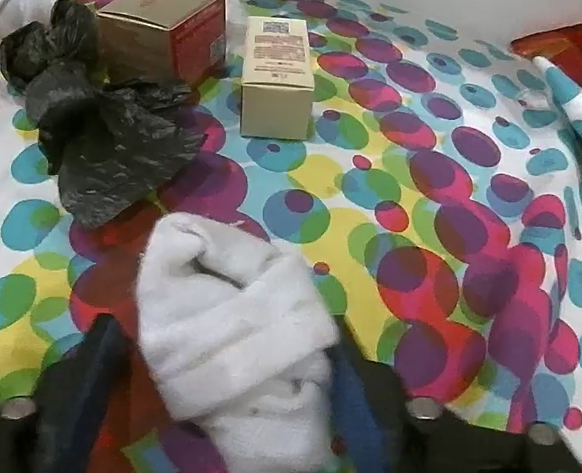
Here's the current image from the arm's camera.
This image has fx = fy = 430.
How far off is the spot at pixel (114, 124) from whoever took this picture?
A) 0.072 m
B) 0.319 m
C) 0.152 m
C

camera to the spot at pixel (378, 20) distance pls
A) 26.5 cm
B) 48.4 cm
A

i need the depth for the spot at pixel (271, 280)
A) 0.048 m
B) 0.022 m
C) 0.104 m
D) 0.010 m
C

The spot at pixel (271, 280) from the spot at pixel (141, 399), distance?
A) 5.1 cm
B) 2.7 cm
A

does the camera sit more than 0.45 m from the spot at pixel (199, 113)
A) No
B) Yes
A

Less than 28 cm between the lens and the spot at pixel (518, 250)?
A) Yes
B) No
A

